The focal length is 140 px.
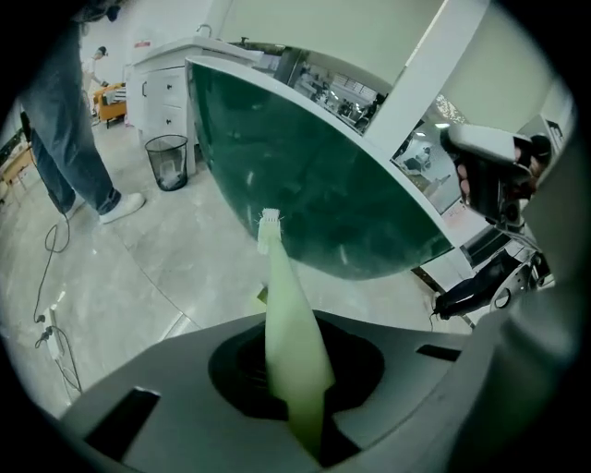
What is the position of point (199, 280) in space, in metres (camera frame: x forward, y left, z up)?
(0.483, 0.386, -0.173)

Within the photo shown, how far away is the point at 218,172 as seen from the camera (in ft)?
1.195

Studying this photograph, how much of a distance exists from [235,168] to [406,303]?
4.196 ft

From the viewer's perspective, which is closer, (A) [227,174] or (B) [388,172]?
(B) [388,172]

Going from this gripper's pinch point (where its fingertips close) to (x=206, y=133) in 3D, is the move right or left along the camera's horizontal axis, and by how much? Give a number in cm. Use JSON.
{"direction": "left", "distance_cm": 23.1}

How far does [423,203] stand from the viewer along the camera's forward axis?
0.245 meters

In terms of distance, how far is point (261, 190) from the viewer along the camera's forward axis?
0.366 metres

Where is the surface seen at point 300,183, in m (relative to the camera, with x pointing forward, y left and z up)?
(0.313, -0.012, 0.126)

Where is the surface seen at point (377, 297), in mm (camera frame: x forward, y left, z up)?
(746, -502, -371)

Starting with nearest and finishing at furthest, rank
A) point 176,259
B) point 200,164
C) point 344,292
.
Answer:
1. point 176,259
2. point 344,292
3. point 200,164

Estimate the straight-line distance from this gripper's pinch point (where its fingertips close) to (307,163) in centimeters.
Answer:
26.1

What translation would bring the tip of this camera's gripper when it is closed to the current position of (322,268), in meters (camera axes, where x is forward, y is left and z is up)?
(0.565, -0.128, -0.100)

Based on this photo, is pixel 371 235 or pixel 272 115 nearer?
pixel 272 115

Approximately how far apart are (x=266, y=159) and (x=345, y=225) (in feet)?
0.869

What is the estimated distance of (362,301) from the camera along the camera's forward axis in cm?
69.7

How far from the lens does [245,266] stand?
587 millimetres

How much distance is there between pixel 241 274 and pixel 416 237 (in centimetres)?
63.7

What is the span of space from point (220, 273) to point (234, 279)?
0.063 meters

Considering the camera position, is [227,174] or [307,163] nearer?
[307,163]

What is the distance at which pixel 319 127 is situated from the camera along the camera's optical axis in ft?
0.681

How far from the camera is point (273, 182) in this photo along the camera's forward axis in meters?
0.332

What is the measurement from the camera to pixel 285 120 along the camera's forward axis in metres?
0.211

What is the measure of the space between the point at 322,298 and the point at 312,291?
0.063m

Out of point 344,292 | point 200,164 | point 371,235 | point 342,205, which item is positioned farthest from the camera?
point 200,164

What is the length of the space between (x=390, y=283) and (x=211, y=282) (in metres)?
1.082

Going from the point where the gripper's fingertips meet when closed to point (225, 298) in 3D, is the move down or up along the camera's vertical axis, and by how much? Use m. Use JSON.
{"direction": "down", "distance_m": 0.187}

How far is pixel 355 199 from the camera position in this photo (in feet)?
0.978
